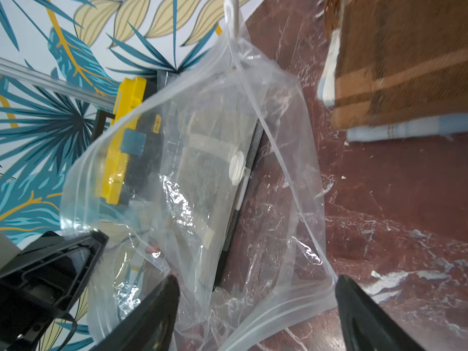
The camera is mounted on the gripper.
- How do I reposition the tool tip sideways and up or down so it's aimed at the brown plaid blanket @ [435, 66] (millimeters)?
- 135 mm right and 88 mm up
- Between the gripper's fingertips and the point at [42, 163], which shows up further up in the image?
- The point at [42, 163]
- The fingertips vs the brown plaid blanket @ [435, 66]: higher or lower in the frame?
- Lower
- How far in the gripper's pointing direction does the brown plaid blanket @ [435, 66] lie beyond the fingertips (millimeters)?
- About 105 mm
